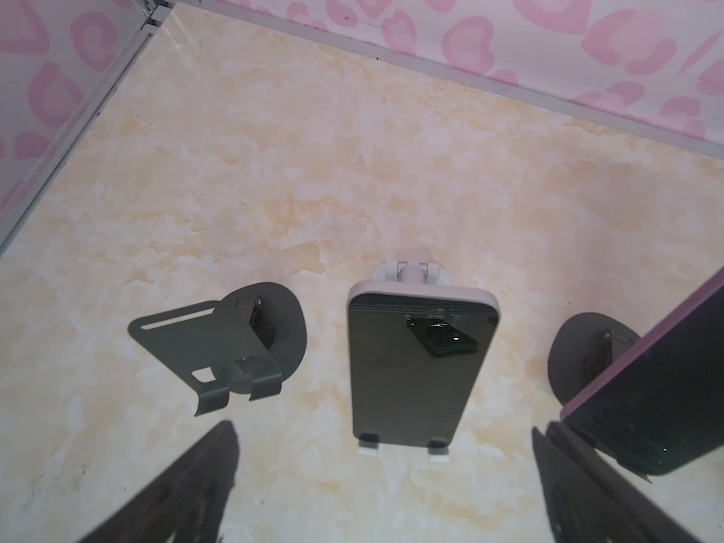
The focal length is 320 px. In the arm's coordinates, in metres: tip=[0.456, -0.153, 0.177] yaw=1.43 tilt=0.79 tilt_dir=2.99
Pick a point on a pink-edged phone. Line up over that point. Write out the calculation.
Pink-edged phone: pixel (419, 368)
Going straight down, the gripper lands at: (381, 407)
Error right in the image ≈ 0.020 m
Error up in the image ≈ 0.021 m
Image right, in the arm's axes = (cos(yaw), sin(yaw)) = (cos(1.43), sin(1.43)) = (0.140, 0.990)
Image up, in the arm's axes = (-sin(yaw), cos(yaw)) = (-0.990, 0.140)
Move = error right × image right + error up × image up = 0.020 × (0.140, 0.990) + 0.021 × (-0.990, 0.140) = (-0.018, 0.023) m
Target = tip + move = (0.456, -0.153) + (-0.018, 0.023) = (0.438, -0.130) m
Length of the move = √((-0.018)² + 0.023²) = 0.029 m
Lined up to begin with (within 0.02 m)? 0.029 ≥ 0.02, so no
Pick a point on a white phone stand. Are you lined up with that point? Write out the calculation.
White phone stand: pixel (412, 270)
Going straight down, the gripper lands at: (381, 407)
Error right in the image ≈ 0.024 m
Error up in the image ≈ 0.091 m
Image right, in the arm's axes = (cos(yaw), sin(yaw)) = (cos(1.43), sin(1.43)) = (0.140, 0.990)
Image up, in the arm's axes = (-sin(yaw), cos(yaw)) = (-0.990, 0.140)
Move = error right × image right + error up × image up = 0.024 × (0.140, 0.990) + 0.091 × (-0.990, 0.140) = (-0.087, 0.037) m
Target = tip + move = (0.456, -0.153) + (-0.087, 0.037) = (0.369, -0.116) m
Length of the move = √((-0.087)² + 0.037²) = 0.095 m
Lined up (within 0.02 m)? 0.095 ≥ 0.02, so no
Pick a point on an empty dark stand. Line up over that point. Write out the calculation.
Empty dark stand: pixel (225, 354)
Going straight down, the gripper lands at: (381, 407)
Error right in the image ≈ -0.097 m
Error up in the image ≈ 0.031 m
Image right, in the arm's axes = (cos(yaw), sin(yaw)) = (cos(1.43), sin(1.43)) = (0.140, 0.990)
Image up, in the arm's axes = (-sin(yaw), cos(yaw)) = (-0.990, 0.140)
Move = error right × image right + error up × image up = -0.097 × (0.140, 0.990) + 0.031 × (-0.990, 0.140) = (-0.044, -0.092) m
Target = tip + move = (0.456, -0.153) + (-0.044, -0.092) = (0.412, -0.245) m
Length of the move = √((-0.044)² + (-0.092)²) = 0.102 m
Lined up to begin with (within 0.02 m)? 0.102 ≥ 0.02, so no
